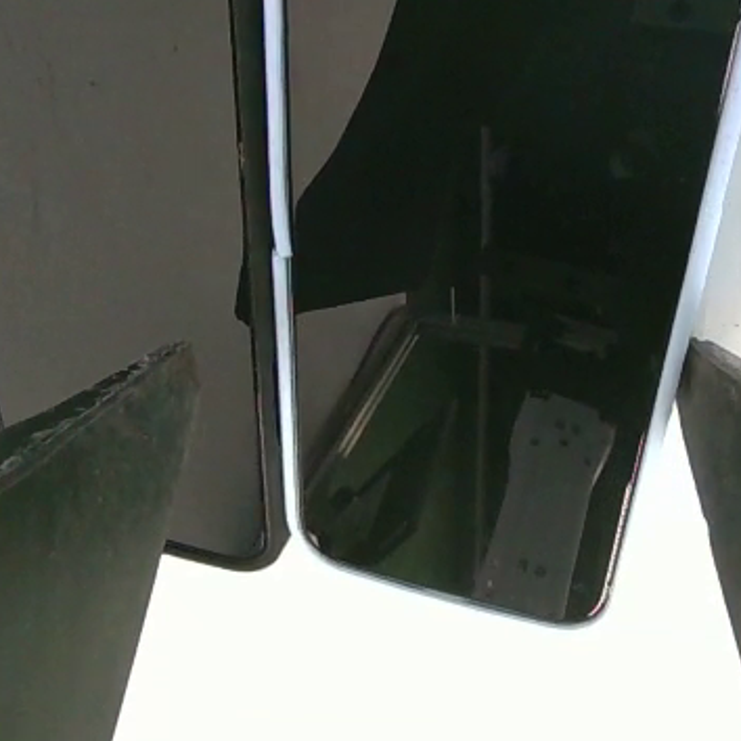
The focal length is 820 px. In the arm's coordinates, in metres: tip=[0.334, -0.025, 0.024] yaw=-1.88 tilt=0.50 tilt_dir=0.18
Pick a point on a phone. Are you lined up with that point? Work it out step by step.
Phone: at (72, 11)
Spot straight below the gripper: (441, 343)
Offset right in the image ≈ -0.065 m
Offset up in the image ≈ 0.059 m
Image right, in the arm's axes = (cos(yaw), sin(yaw)) = (cos(-1.88), sin(-1.88)) = (-0.304, -0.953)
Image up, in the arm's axes = (-sin(yaw), cos(yaw)) = (0.953, -0.304)
Move = offset right × image right + offset up × image up = -0.065 × (-0.304, -0.953) + 0.059 × (0.953, -0.304) = (0.076, 0.044) m
Target = tip + move = (0.334, -0.025) + (0.076, 0.044) = (0.410, 0.019) m
Distance to move = √(0.076² + 0.044²) = 0.088 m
Lined up (within 0.02 m)? 0.088 ≥ 0.02, so no
